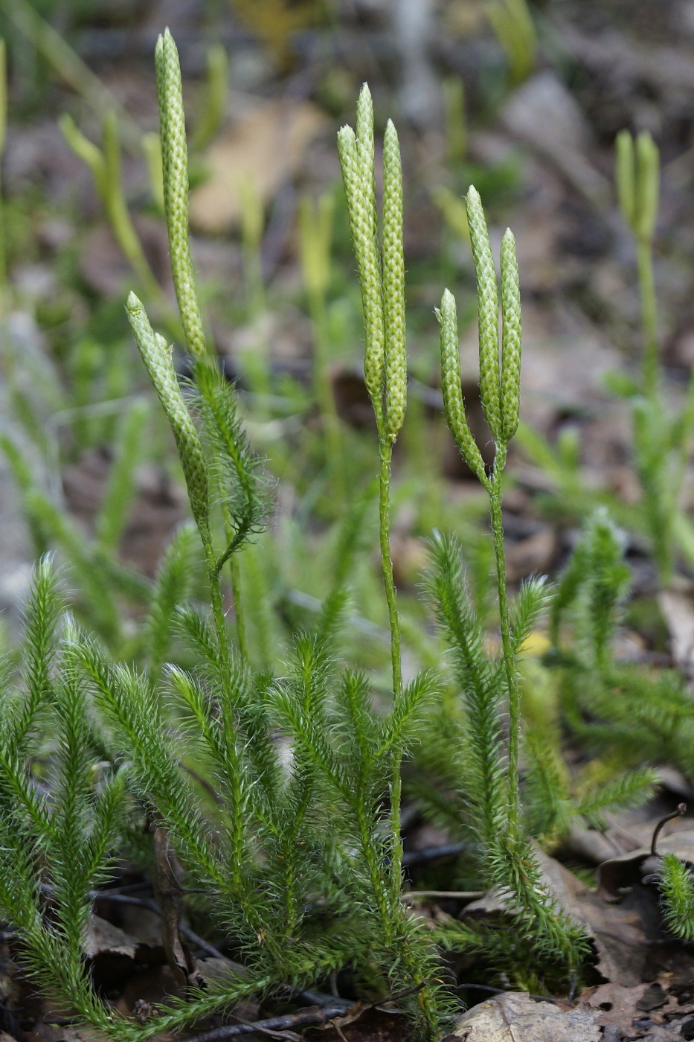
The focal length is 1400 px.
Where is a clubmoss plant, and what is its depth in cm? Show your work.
Position in the image: (389, 419)
Edge pixels: (367, 91), (433, 1024)
Span in pixels = sqrt((433 - 367)^2 + (1024 - 91)^2) = 935 px
Physical span: about 12.7 cm
Depth = focal length * physical span / span in pixels = 1400 * 12.7 / 935 = 19.0 cm
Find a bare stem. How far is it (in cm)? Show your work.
Position in the image: (507, 635)
Edge pixels: (498, 445), (517, 833)
Span in pixels = sqrt((517 - 498)^2 + (833 - 445)^2) = 388 px
Physical span: about 5.5 cm
Depth = focal length * physical span / span in pixels = 1400 * 5.5 / 388 = 19.8 cm
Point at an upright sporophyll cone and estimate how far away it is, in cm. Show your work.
Position in the image: (177, 192)
Edge pixels: (165, 33), (196, 357)
Span in pixels = sqrt((196 - 165)^2 + (357 - 33)^2) = 325 px
Physical span: about 4.4 cm
Depth = focal length * physical span / span in pixels = 1400 * 4.4 / 325 = 19.0 cm
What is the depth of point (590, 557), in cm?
26.8
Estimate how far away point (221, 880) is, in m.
0.20
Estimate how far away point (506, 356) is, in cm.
19.2
